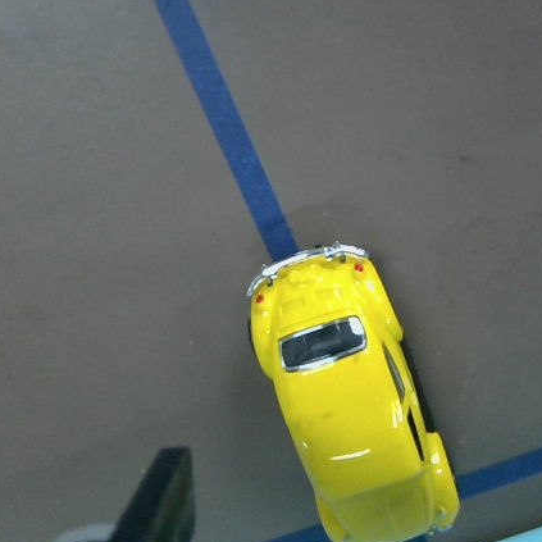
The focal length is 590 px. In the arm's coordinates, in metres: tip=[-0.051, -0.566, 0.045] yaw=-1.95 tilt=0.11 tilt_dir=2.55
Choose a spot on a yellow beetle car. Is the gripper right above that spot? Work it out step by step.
Yellow beetle car: at (345, 404)
Where the gripper would land: (368, 435)
Error right in the image ≈ -0.007 m
Error up in the image ≈ 0.009 m
Image right, in the arm's axes = (cos(yaw), sin(yaw)) = (cos(-1.95), sin(-1.95)) = (-0.370, -0.929)
Image up, in the arm's axes = (-sin(yaw), cos(yaw)) = (0.929, -0.370)
Move = error right * image right + error up * image up = -0.007 * (-0.370, -0.929) + 0.009 * (0.929, -0.370) = (0.011, 0.003) m
New position = tip + move = (-0.051, -0.566) + (0.011, 0.003) = (-0.040, -0.563) m
Distance to move = sqrt(0.011^2 + 0.003^2) = 0.011 m
Lined up (within 0.02 m)? 0.011 < 0.02, so yes
